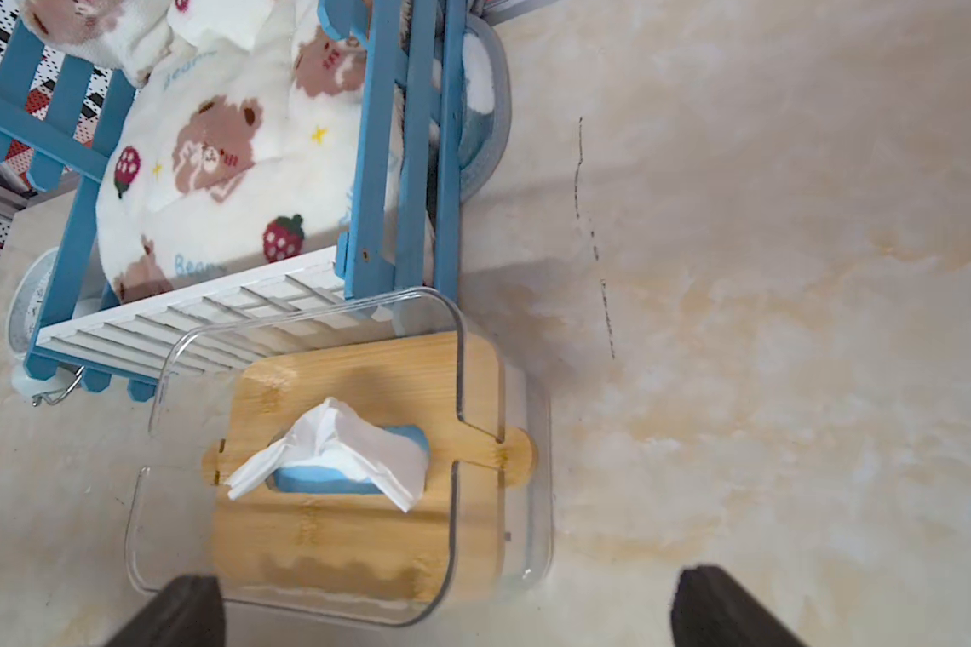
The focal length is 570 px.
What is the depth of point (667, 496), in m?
0.27
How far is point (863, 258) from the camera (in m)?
0.26
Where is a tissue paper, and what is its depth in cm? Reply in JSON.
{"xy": [329, 438], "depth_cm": 25.3}
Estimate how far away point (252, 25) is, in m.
0.42
